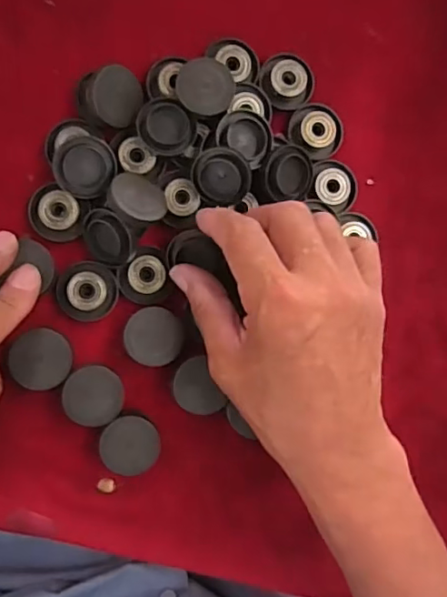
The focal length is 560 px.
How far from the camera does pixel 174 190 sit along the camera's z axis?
0.319 m

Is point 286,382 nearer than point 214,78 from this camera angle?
Yes

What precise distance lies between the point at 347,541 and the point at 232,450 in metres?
0.086

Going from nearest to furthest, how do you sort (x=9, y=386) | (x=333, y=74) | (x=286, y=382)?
(x=286, y=382)
(x=9, y=386)
(x=333, y=74)

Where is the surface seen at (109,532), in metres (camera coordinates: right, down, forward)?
(-0.065, 0.133, 0.322)

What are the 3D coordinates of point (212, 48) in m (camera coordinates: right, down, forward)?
(-0.007, -0.145, 0.325)

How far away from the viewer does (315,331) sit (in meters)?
0.244

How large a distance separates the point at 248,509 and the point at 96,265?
0.541ft

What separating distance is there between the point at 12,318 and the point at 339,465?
17.1 centimetres

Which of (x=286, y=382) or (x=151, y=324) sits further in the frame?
(x=151, y=324)

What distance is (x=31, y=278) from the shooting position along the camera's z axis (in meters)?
0.292

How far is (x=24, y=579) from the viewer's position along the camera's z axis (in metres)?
0.385

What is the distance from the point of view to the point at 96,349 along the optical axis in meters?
0.320

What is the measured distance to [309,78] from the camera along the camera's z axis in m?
0.334

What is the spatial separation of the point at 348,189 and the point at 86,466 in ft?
0.729

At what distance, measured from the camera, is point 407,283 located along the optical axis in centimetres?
34.9

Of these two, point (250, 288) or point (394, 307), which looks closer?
point (250, 288)

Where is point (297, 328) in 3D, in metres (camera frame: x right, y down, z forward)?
(0.032, 0.013, 0.241)

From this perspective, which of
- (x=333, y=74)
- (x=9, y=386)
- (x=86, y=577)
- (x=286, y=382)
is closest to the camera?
(x=286, y=382)

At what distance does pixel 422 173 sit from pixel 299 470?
7.97 inches

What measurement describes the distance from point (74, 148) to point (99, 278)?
7.1 cm

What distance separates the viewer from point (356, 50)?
0.342m

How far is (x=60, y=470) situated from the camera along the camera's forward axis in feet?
1.033
